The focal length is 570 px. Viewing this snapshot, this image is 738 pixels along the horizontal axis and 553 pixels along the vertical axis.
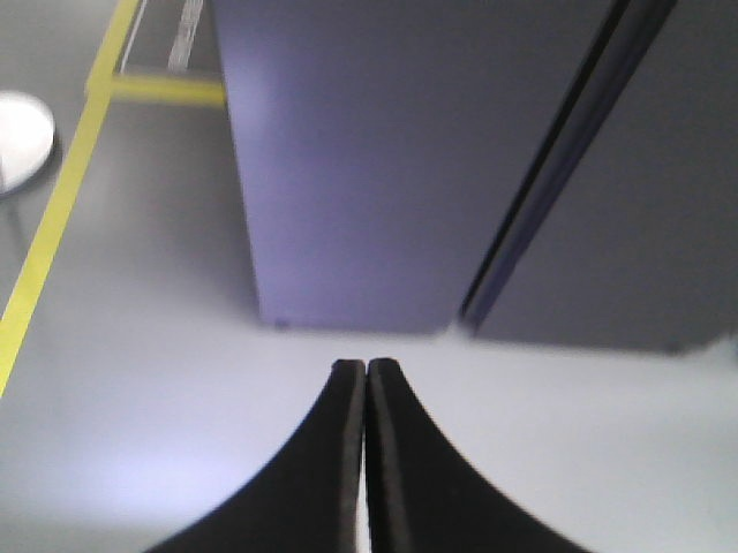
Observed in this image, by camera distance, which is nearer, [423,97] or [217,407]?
[423,97]

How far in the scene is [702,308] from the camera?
104.6 centimetres

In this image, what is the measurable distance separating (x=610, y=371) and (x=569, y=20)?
83.0 cm

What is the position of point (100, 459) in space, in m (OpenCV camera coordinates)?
(-0.476, 0.359, 1.021)

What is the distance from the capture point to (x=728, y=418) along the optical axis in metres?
1.145

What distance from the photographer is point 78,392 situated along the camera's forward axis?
3.553 ft

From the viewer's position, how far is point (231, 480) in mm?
1015

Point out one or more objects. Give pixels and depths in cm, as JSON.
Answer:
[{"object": "grey floor", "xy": [151, 347], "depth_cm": 113.4}]

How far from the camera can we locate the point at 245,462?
1030 millimetres

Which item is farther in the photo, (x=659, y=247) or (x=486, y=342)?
(x=486, y=342)

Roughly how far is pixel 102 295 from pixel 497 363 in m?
0.827

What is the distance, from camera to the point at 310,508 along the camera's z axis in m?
0.067

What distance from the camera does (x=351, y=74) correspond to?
611mm

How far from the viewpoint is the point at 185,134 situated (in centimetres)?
140.8

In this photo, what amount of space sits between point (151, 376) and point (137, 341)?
8.2 cm

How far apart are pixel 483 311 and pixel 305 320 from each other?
1.170ft

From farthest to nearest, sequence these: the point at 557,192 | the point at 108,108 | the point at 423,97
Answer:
the point at 108,108 > the point at 557,192 > the point at 423,97

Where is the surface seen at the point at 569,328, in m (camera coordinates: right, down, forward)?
(0.401, 0.144, 1.150)
